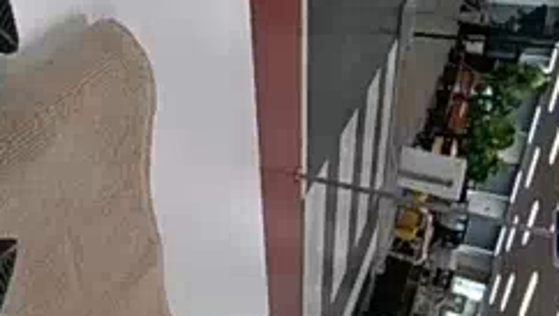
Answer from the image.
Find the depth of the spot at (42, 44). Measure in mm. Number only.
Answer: 260
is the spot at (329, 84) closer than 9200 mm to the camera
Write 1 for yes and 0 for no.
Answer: 1
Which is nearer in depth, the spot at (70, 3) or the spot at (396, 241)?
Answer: spot at (70, 3)
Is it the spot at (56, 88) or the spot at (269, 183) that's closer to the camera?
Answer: spot at (56, 88)
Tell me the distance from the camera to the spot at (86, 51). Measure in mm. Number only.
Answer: 261
